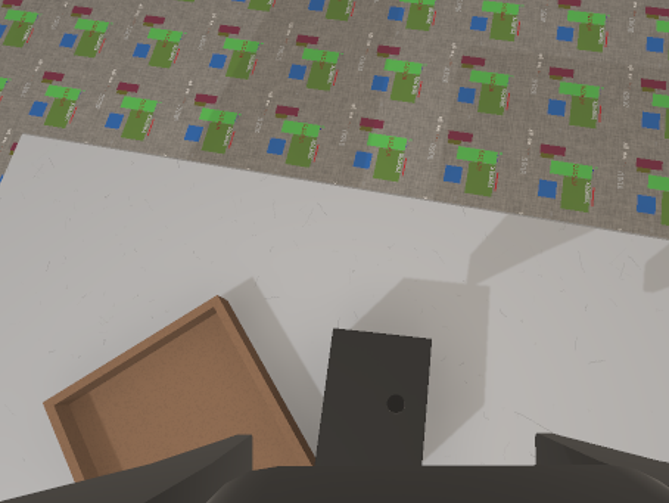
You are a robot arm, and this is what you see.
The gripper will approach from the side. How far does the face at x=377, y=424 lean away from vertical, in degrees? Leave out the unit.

90

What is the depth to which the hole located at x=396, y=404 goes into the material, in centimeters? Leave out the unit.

0.6

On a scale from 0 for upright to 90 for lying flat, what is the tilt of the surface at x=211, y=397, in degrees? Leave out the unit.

90

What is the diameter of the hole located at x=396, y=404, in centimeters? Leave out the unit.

0.8

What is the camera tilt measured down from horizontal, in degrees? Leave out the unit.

71

